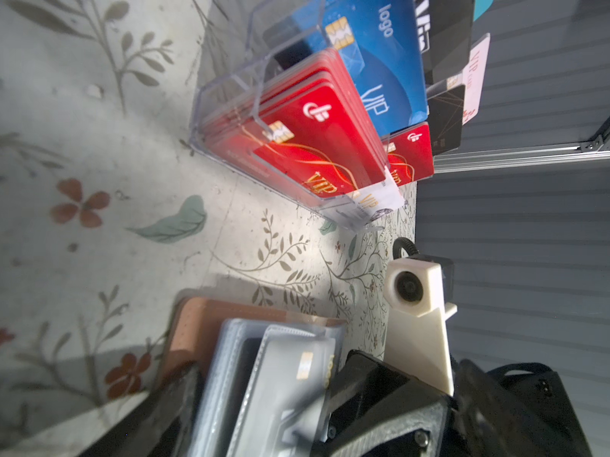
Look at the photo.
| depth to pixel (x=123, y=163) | 0.083 metres |
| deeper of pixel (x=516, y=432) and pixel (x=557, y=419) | Pixel (x=557, y=419) |
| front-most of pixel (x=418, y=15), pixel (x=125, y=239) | Pixel (x=125, y=239) |
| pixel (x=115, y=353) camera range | 0.082 metres |
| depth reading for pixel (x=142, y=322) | 0.088 metres |
